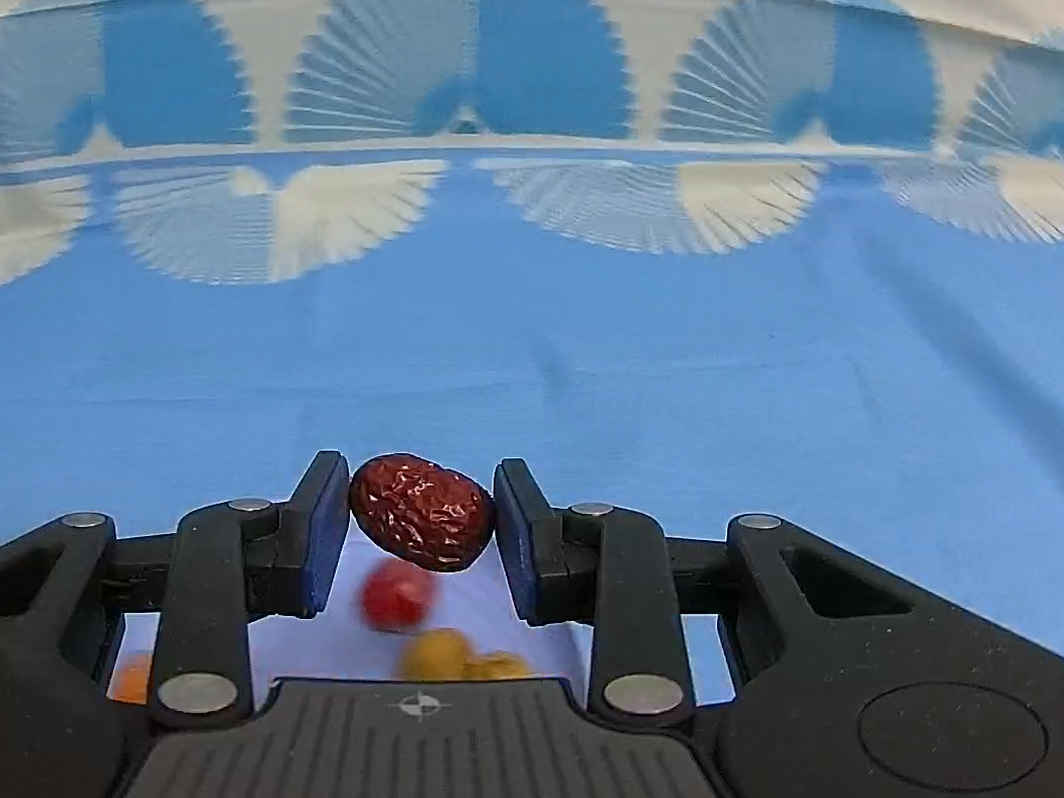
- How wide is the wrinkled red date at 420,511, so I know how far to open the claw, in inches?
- 0.7in
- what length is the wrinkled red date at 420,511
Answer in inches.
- 1.0in
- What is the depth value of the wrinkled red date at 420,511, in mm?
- 126mm
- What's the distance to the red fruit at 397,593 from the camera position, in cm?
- 28.4cm
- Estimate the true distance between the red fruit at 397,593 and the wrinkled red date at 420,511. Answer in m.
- 0.177m
